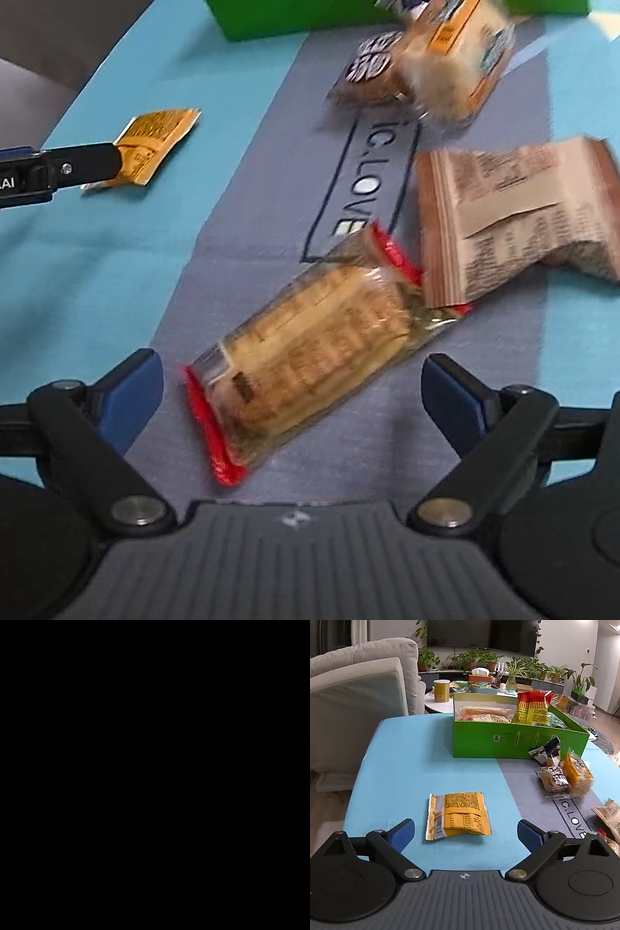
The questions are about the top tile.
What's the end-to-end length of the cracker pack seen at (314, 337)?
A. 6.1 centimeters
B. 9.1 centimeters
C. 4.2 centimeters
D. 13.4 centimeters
B
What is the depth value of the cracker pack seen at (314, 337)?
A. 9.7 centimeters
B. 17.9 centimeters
B
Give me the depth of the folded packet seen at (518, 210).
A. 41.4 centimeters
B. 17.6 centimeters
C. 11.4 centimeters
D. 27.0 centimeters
B
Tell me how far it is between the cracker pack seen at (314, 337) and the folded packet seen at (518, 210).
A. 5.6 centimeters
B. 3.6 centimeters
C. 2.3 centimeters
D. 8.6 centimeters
D
